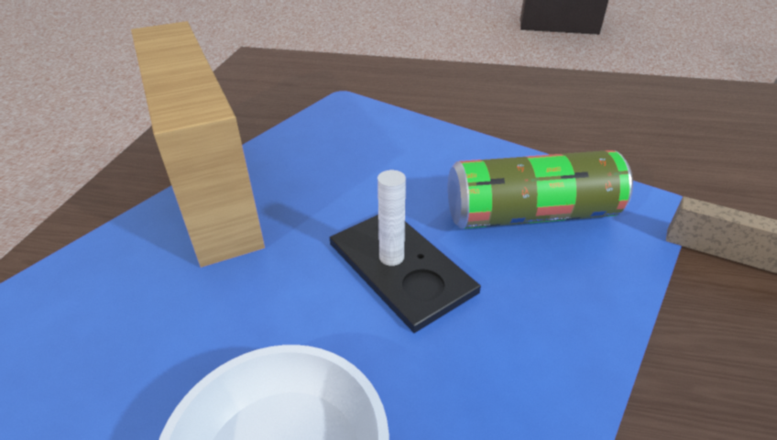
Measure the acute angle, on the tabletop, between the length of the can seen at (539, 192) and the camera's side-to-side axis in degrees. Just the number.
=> 7
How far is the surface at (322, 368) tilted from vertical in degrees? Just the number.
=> 11
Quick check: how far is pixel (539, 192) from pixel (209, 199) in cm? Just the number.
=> 24
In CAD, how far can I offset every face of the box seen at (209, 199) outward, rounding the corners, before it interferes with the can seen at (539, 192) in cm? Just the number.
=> 15
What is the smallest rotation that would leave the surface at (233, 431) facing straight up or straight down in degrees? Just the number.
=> 0
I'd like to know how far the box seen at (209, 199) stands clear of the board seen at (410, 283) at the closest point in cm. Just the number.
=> 5
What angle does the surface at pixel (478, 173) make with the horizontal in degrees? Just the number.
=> 18
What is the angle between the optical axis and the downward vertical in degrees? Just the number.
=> 50
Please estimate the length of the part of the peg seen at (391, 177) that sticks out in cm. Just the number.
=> 7
